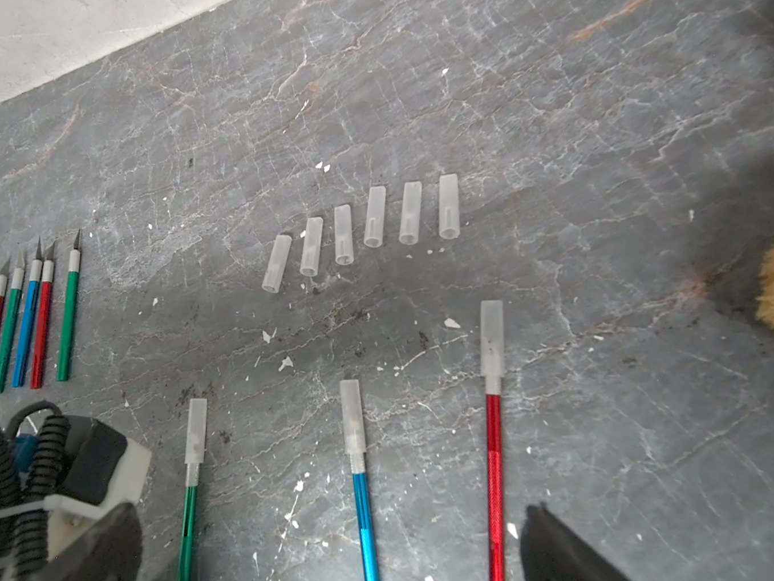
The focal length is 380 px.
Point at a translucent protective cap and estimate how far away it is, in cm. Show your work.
Location: (274, 273)
Edges: (269, 291), (285, 234)
Apparent size = √((285 − 269)² + (291 − 234)²) = 59 px
Physical size ≈ 4.2 cm
Depth = focal length × physical size / apparent size = 380 × 4.2 / 59 = 27.1 cm
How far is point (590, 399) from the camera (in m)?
0.197
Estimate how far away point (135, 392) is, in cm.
29.7
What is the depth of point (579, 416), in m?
0.197
